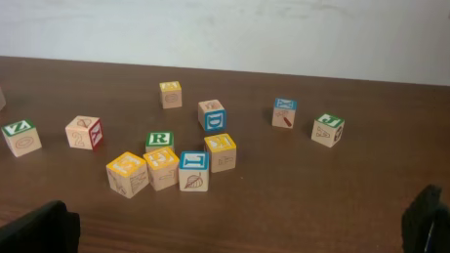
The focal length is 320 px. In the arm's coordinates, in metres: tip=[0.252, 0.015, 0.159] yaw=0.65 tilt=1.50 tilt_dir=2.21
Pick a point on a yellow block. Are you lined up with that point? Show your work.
Yellow block: pixel (127, 163)
Going straight down, the gripper lands: below the image
Error right in the image ~ -0.101 m
Error up in the image ~ 0.195 m
Image right, in the arm's axes = (cos(yaw), sin(yaw)) = (cos(0.65), sin(0.65)) = (0.796, 0.605)
Image up, in the arm's axes = (-sin(yaw), cos(yaw)) = (-0.605, 0.796)
Move = error right * image right + error up * image up = -0.101 * (0.796, 0.605) + 0.195 * (-0.605, 0.796) = (-0.198, 0.094) m
Goal = tip + move = (0.252, 0.015) + (-0.198, 0.094) = (0.054, 0.109) m
Length of the move = sqrt((-0.198)**2 + 0.094**2) = 0.219 m
Lined up (within 0.02 m)? 0.219 >= 0.02, so no
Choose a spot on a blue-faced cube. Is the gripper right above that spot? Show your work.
Blue-faced cube: pixel (212, 111)
Going straight down, the gripper lands: below the image
Error right in the image ~ -0.017 m
Error up in the image ~ 0.312 m
Image right, in the arm's axes = (cos(yaw), sin(yaw)) = (cos(0.65), sin(0.65)) = (0.796, 0.605)
Image up, in the arm's axes = (-sin(yaw), cos(yaw)) = (-0.605, 0.796)
Move = error right * image right + error up * image up = -0.017 * (0.796, 0.605) + 0.312 * (-0.605, 0.796) = (-0.202, 0.238) m
Goal = tip + move = (0.252, 0.015) + (-0.202, 0.238) = (0.050, 0.253) m
Length of the move = sqrt((-0.202)**2 + 0.238**2) = 0.312 m
Lined up (within 0.02 m)? 0.312 >= 0.02, so no
